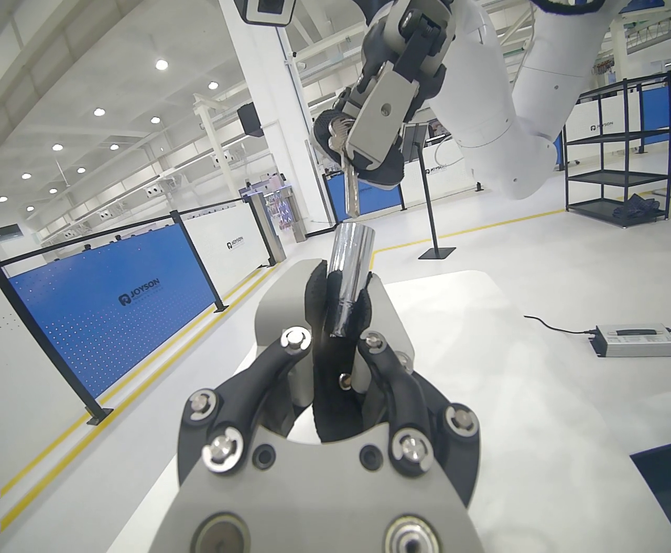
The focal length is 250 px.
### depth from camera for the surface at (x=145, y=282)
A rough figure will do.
2.1 m

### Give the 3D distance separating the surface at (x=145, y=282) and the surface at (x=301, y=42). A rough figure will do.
5.6 m

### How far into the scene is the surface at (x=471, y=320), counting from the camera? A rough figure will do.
0.5 m

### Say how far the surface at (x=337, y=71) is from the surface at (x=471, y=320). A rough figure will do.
6.6 m

